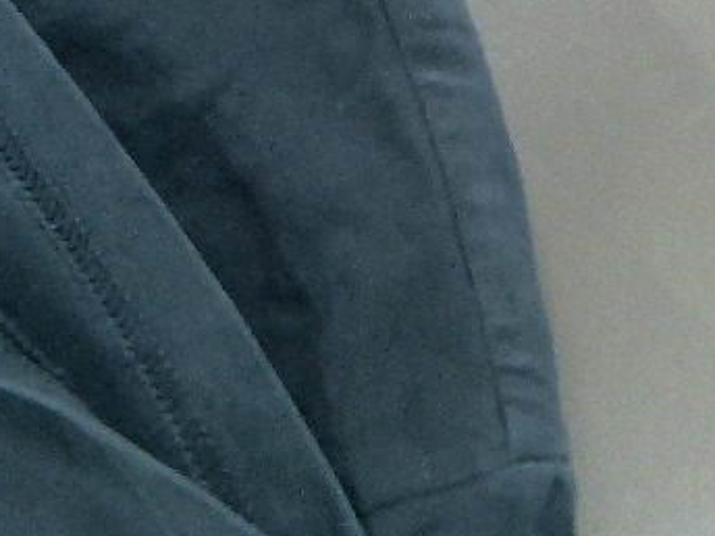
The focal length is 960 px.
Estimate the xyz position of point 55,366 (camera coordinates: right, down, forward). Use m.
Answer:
(-0.053, 0.017, 0.169)

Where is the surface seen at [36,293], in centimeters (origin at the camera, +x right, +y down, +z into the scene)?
(-5.6, 0.5, 16.7)

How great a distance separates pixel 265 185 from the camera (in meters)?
0.190

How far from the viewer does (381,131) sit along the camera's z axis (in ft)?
0.609

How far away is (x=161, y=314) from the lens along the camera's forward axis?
0.553 feet

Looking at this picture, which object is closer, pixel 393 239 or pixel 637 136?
pixel 393 239

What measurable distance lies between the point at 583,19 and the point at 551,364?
0.250ft

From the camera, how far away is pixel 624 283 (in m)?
0.211

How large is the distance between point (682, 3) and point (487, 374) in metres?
0.093

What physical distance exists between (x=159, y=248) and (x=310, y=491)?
0.050 metres

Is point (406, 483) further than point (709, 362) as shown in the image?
No

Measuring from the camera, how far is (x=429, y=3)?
0.603 feet

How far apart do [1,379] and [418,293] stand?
0.254 ft

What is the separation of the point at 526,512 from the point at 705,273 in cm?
6.9

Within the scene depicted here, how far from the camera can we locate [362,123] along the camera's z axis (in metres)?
0.186

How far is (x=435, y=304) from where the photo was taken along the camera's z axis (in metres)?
0.185

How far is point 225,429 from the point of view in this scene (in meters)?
0.169

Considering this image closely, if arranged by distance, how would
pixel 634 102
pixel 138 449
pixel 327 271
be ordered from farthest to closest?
pixel 634 102 → pixel 327 271 → pixel 138 449

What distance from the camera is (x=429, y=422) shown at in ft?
0.600

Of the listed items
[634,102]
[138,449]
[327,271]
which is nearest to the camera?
[138,449]

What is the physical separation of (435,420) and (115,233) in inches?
2.68

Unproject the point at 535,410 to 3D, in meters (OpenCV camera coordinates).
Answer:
(0.033, 0.026, 0.183)
